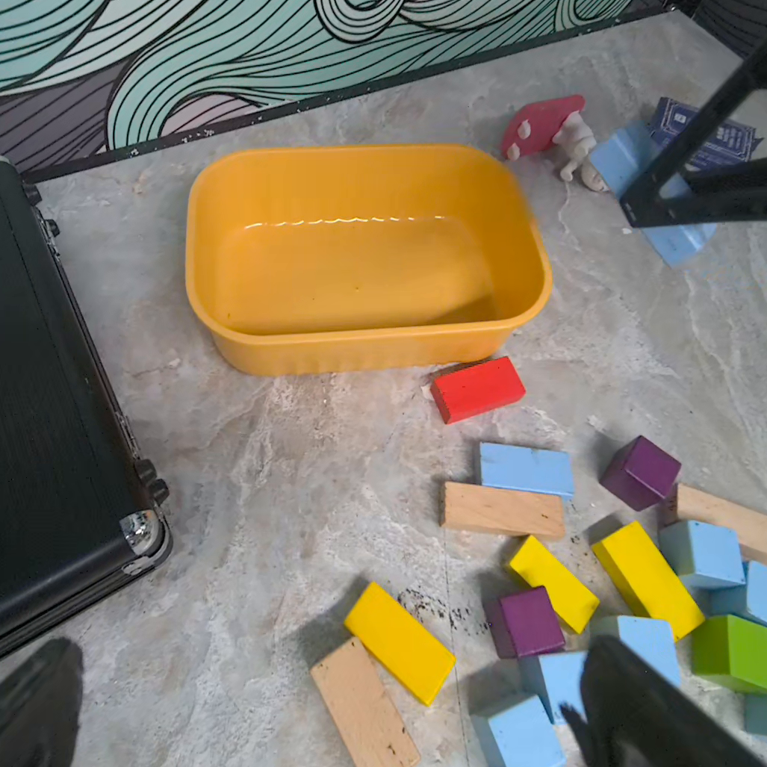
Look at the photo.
end effector advance needed to reach the wooden brick near column 347, row 678: 100 mm
end effector tip to the yellow tub near column 367, row 258 distance: 351 mm
the wooden brick near column 347, row 678 in-plane TCP correction: 9 mm to the right; 160 mm down
